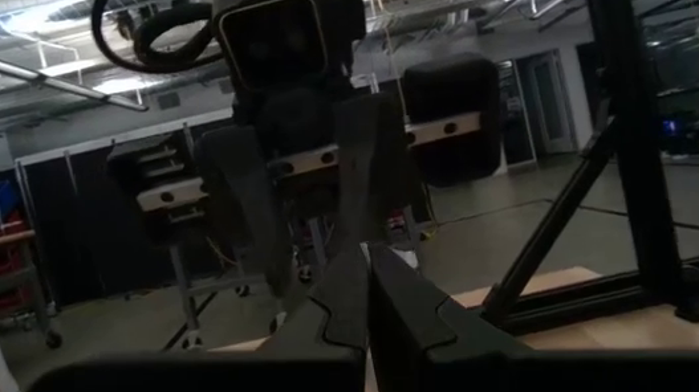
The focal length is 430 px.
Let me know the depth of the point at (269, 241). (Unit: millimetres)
152 mm
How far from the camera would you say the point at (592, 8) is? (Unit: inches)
20.1 in
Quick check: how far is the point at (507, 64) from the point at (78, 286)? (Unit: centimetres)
538.3 cm
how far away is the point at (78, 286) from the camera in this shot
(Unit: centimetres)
407.8 cm
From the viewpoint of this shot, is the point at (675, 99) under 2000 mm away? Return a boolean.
false
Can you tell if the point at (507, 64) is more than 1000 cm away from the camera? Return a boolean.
false
